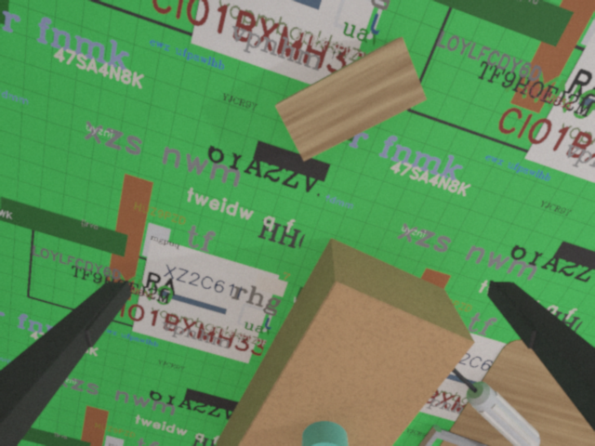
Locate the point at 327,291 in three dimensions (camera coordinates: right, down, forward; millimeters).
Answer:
(15, 34, 202)

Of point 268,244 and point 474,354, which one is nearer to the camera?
point 268,244

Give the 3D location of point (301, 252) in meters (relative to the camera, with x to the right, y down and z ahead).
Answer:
(0.003, 0.018, 0.250)

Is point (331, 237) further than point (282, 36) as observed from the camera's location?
Yes

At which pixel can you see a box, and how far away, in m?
[351, 355], 0.212 m

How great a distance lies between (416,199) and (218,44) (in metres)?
0.138

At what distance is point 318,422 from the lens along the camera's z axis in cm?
23.0

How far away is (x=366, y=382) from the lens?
0.219 meters

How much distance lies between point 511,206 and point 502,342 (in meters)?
0.097

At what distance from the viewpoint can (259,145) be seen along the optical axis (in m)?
0.226

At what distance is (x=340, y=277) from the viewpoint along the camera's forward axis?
20.3 cm

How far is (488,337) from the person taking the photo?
0.269 meters

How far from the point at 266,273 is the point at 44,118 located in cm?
15.5

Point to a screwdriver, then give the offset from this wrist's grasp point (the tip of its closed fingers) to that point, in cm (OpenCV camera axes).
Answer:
(499, 413), offset (13.1, 10.9, 15.6)

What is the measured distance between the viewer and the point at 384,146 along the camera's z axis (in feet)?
0.734

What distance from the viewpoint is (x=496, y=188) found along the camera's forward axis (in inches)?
9.07

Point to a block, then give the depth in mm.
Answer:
(351,99), 199 mm

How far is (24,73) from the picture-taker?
0.709 feet

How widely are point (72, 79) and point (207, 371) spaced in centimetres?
20.5
